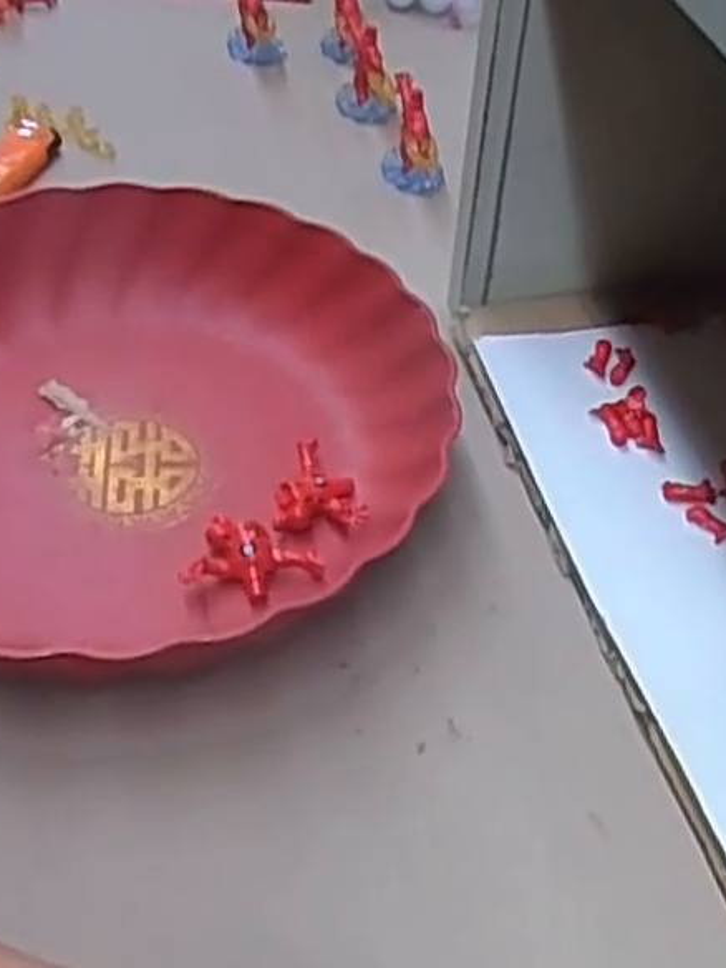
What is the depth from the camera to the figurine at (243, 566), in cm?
42.4
